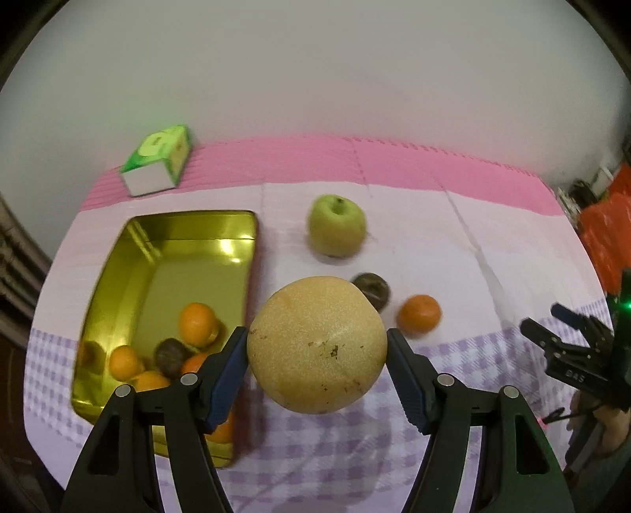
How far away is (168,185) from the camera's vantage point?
0.322 metres

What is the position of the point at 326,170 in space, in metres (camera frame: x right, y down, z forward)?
(0.016, -0.153, 0.363)

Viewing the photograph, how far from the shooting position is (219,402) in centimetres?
7.0

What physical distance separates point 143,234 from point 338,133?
0.378m

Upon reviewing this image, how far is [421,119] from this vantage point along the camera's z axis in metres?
0.388

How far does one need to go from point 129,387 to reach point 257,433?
14.4 cm

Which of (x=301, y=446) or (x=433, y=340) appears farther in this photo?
(x=433, y=340)

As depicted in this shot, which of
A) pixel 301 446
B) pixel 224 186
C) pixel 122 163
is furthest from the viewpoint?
pixel 122 163

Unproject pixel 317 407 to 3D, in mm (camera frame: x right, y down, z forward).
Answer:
(0, 60, 93)

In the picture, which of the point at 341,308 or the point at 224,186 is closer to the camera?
the point at 341,308

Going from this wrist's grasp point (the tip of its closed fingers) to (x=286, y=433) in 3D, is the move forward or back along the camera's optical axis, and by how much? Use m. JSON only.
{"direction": "forward", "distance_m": 0.038}

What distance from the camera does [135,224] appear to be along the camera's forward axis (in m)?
0.234

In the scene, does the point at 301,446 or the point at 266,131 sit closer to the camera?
the point at 301,446

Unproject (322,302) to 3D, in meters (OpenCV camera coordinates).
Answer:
(0.002, 0.015, 0.100)

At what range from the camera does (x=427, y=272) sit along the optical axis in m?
0.268

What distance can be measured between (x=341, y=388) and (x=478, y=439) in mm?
216

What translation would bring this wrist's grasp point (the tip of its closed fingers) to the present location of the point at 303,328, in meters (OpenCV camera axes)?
(-0.005, -0.011, -0.037)

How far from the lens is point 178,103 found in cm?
31.3

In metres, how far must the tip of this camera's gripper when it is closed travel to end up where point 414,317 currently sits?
0.117

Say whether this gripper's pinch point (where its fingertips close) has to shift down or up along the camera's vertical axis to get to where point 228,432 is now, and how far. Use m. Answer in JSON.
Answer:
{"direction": "down", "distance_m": 0.083}

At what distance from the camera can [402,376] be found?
84 millimetres

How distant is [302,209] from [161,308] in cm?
21.1

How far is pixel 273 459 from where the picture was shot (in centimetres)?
15.4

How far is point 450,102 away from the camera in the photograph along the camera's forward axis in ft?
1.146

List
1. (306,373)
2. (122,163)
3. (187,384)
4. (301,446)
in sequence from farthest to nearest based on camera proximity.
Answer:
(122,163) → (301,446) → (306,373) → (187,384)

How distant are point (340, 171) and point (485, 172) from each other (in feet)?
1.161

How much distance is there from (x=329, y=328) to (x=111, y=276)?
257 mm
